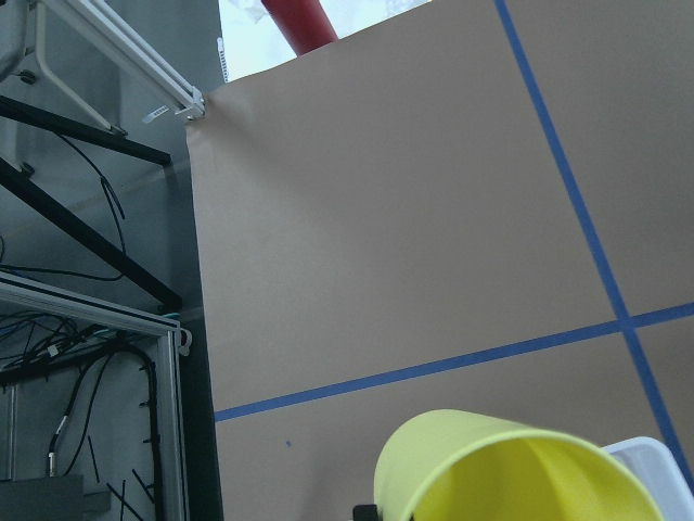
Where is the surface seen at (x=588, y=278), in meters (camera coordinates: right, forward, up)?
(0.207, 0.435, -0.013)

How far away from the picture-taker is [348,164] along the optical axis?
1.798ft

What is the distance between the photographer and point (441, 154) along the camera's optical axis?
1.686ft

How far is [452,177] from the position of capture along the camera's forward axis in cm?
50.3

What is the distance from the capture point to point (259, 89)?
0.622 metres

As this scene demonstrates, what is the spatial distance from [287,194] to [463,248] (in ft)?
0.673

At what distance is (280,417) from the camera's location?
0.491m

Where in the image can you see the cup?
(510, 469)

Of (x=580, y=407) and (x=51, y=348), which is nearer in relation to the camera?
(x=580, y=407)

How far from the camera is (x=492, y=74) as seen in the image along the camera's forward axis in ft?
1.706

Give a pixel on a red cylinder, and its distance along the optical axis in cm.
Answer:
(299,16), 60.5 cm

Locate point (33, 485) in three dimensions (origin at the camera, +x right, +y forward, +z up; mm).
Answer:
(-721, 1150, -510)

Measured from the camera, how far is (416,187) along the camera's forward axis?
51.3cm

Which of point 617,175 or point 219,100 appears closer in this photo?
point 617,175

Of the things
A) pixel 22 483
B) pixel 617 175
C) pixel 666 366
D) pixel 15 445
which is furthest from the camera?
pixel 15 445

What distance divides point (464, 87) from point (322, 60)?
0.589 ft

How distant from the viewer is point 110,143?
155.3cm

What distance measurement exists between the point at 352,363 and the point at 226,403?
0.461 ft

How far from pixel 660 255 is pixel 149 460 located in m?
1.325
